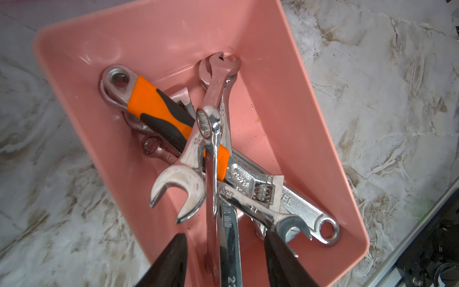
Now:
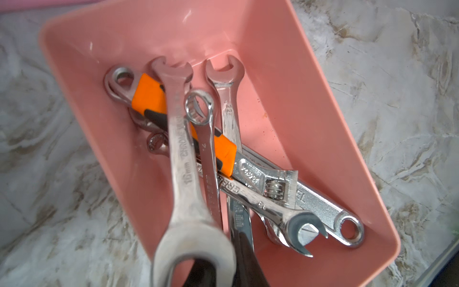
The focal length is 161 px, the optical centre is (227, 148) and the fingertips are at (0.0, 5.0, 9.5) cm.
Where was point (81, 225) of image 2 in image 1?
[76, 228]
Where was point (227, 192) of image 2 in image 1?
[221, 196]
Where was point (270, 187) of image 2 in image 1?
[258, 190]
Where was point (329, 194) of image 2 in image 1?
[311, 197]
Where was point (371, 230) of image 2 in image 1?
[345, 230]
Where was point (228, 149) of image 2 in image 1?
[222, 154]
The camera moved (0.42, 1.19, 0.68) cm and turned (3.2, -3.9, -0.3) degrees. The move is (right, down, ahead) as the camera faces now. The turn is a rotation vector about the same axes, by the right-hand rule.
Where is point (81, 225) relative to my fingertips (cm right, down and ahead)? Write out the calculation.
Same point in image 1: (76, 228)
Lens distortion: small
With the camera's turn undone = (76, 228) rotated by (-3.2, 3.9, 0.3) degrees = (91, 234)
Disparity in x = 91 - 81 = 10 px
Pixels from centre = 91 - 227 = -136 px
Depth = (focal length × move right - pixels from centre × move ahead) / disparity = (161 × 0.42 - (-136) × 0.68) / 10 = (67.62 - (-92.48)) / 10 = 160.1 / 10 = 16.0 cm
Right of the camera ≈ -14.5 cm
Down from the camera ≈ 7.1 cm
From the fingertips = (right, down, depth) - fingertips = (-14.5, 7.1, 16.0) - (0.0, 5.0, 9.5) = (-14.5, 2.1, 6.5) cm
Between the fingers? no
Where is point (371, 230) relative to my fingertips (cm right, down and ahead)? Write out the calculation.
Same point in image 1: (345, 230)
Lens distortion: small, but non-square pixels can throw off triangulation
Depth by eye ≈ 13.2 cm
Right of the camera ≈ 11.9 cm
Down from the camera ≈ 6.3 cm
From the fingertips = (right, down, depth) - fingertips = (11.9, 6.3, 13.2) - (0.0, 5.0, 9.5) = (11.9, 1.3, 3.7) cm
Between the fingers? no
